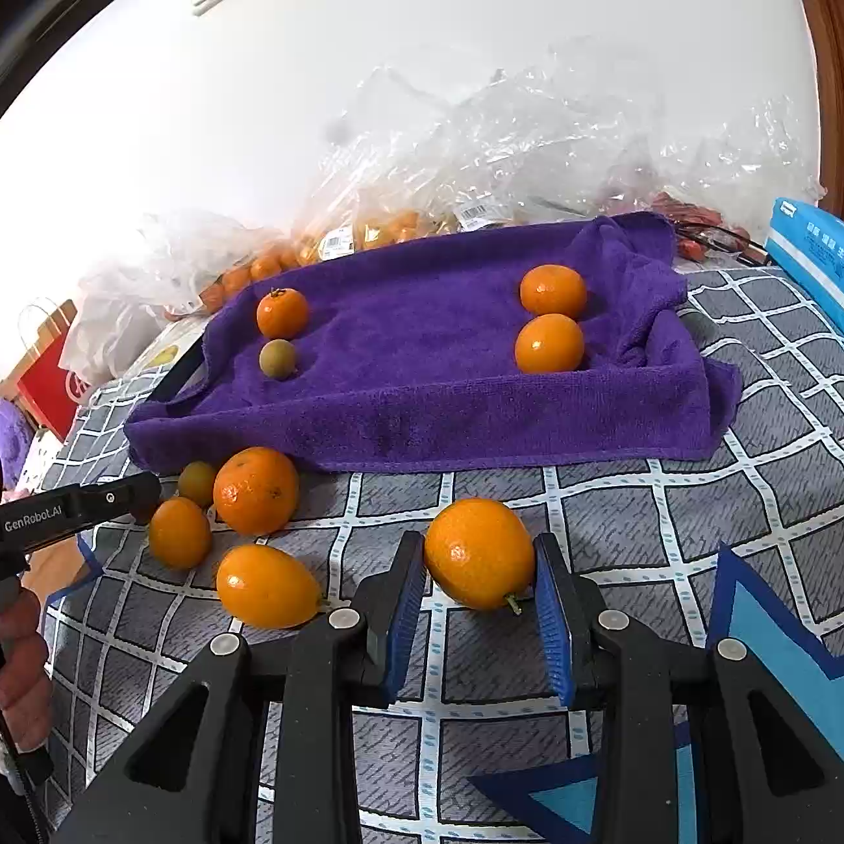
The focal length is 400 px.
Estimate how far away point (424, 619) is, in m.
0.123
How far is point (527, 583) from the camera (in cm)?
10.5
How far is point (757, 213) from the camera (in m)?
0.294
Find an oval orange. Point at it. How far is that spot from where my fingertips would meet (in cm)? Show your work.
Where the fingertips would meet: at (482, 553), depth ≈ 12.9 cm
Oval orange: at (478, 552), depth ≈ 10.1 cm
Forward = object depth - fingertip depth = 10.1 - 12.9 = -2.8 cm
Right of the fingertips ≈ -0.1 cm
Down from the fingertips ≈ -0.8 cm
Straight-line distance = √(forward² + right² + down²) = √((-2.8)² + (-0.1)² + (-0.8)²) = 2.9 cm
